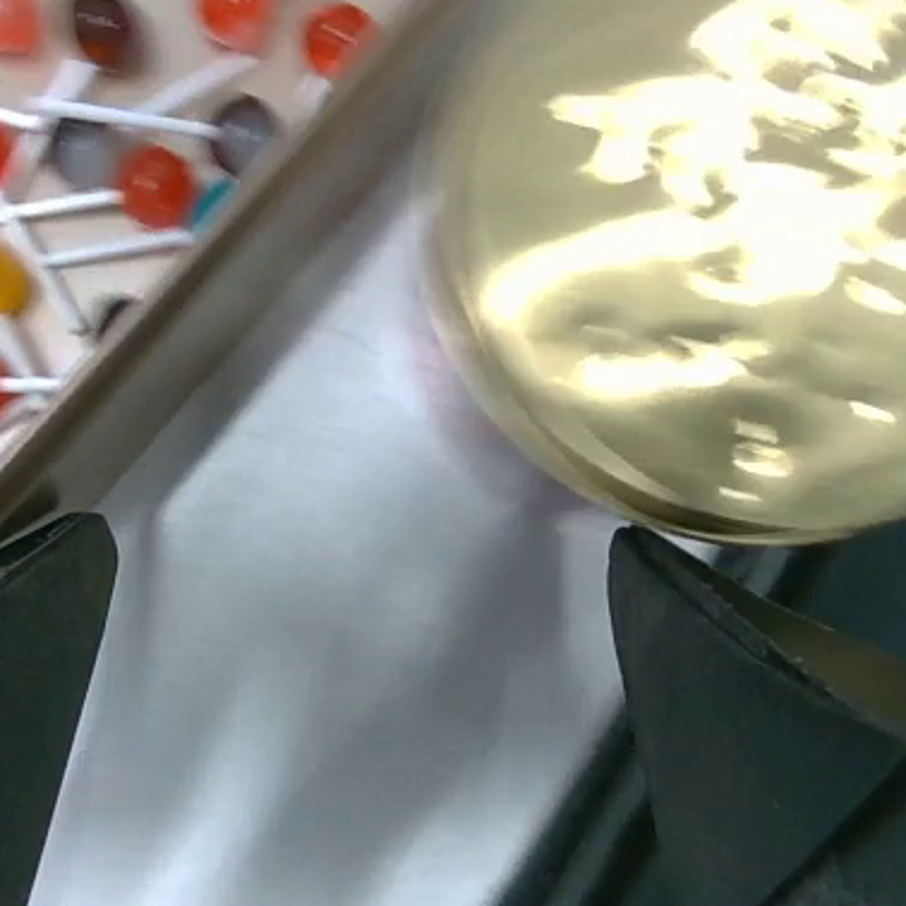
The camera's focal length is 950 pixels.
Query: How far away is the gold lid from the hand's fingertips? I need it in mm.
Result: 76 millimeters.
